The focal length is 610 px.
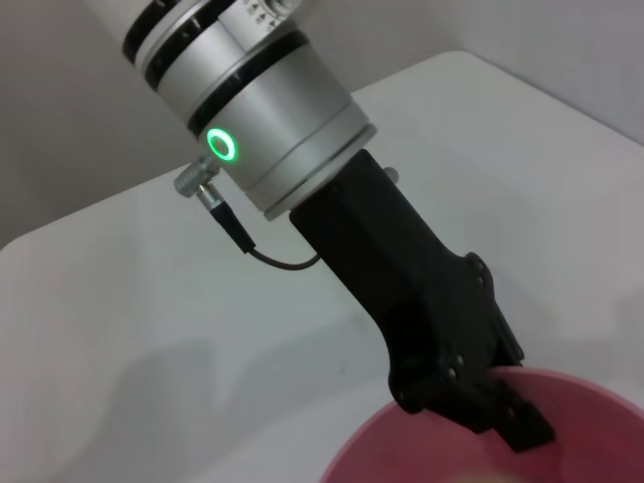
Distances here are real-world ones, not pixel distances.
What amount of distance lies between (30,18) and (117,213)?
80.5cm

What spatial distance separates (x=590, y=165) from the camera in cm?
51.7

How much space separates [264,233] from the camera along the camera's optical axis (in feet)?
1.881

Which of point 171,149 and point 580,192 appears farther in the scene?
point 171,149

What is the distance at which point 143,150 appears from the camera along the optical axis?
1.481 meters

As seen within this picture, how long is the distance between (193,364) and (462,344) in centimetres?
26.6

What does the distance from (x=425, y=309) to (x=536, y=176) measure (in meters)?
0.309

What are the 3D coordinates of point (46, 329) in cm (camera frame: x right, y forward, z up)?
(-25.4, 55.5, -7.8)

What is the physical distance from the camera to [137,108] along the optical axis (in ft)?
4.586

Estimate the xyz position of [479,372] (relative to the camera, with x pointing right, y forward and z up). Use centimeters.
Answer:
(6.6, 26.7, -5.7)

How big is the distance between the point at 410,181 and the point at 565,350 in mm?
233

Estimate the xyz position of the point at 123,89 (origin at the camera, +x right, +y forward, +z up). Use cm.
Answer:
(-45.7, 136.5, 34.2)

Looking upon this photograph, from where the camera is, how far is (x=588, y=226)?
0.463 metres

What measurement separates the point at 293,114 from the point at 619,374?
0.843ft

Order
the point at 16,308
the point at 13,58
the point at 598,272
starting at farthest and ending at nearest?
1. the point at 13,58
2. the point at 16,308
3. the point at 598,272

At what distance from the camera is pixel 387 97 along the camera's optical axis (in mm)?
706

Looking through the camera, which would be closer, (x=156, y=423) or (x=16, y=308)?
(x=156, y=423)

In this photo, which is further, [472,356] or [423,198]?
[423,198]

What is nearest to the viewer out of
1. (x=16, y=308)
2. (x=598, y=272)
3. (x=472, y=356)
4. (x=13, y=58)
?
(x=472, y=356)

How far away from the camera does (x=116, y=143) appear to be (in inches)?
57.76

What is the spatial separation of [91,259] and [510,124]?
0.439 metres

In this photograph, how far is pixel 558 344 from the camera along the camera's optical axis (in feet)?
1.285

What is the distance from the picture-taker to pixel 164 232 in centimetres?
62.2
